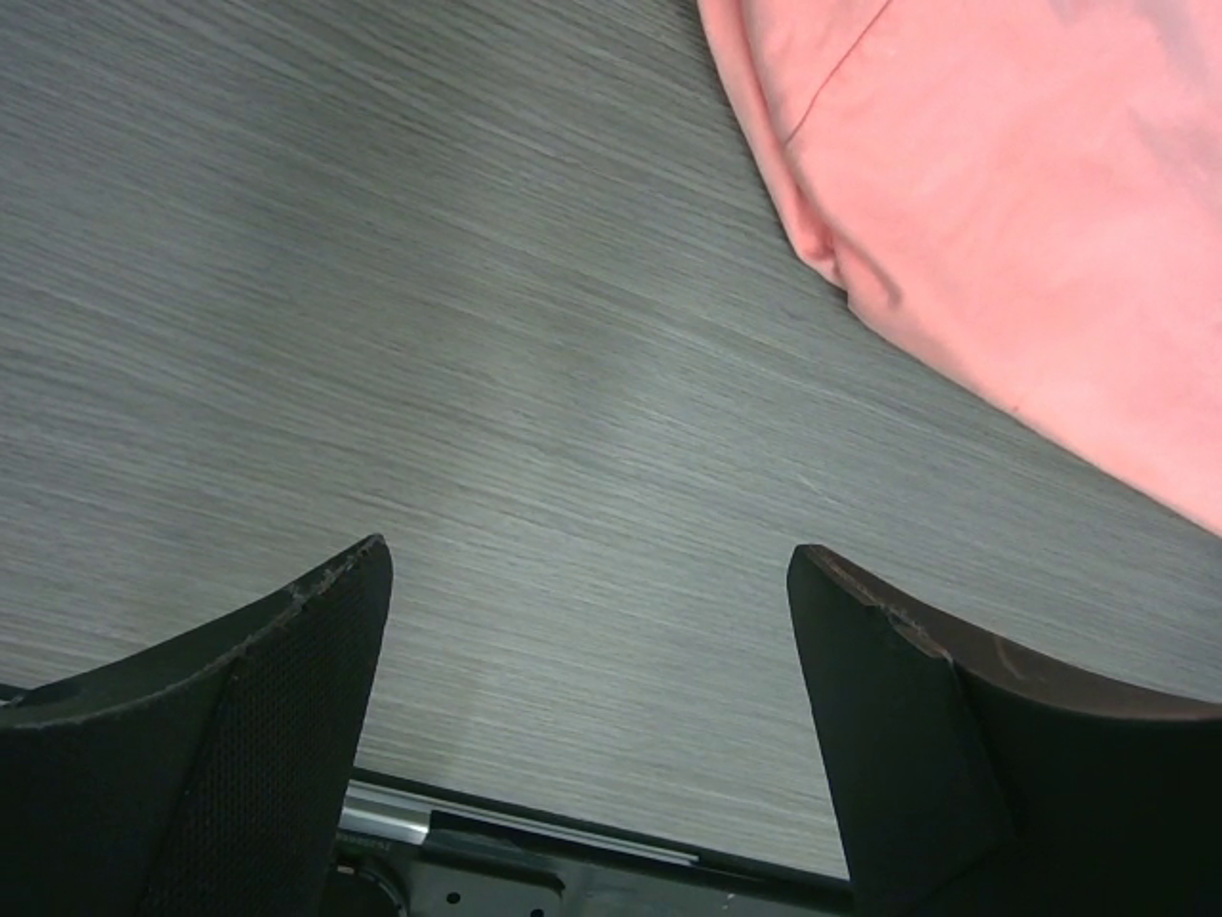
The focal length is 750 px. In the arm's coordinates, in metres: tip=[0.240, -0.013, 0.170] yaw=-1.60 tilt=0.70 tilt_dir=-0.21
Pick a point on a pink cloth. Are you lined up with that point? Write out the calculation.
Pink cloth: pixel (999, 170)
Spot straight below the gripper: (541, 433)
Error right in the image ≈ 0.182 m
Error up in the image ≈ 0.103 m
Image right, in the arm's axes = (cos(yaw), sin(yaw)) = (cos(-1.60), sin(-1.60)) = (-0.029, -1.000)
Image up, in the arm's axes = (-sin(yaw), cos(yaw)) = (1.000, -0.029)
Move = error right × image right + error up × image up = 0.182 × (-0.029, -1.000) + 0.103 × (1.000, -0.029) = (0.098, -0.185) m
Target = tip + move = (0.240, -0.013) + (0.098, -0.185) = (0.338, -0.198) m
Length of the move = √(0.098² + (-0.185)²) = 0.209 m
Lined up (within 0.02 m)? 0.209 ≥ 0.02, so no
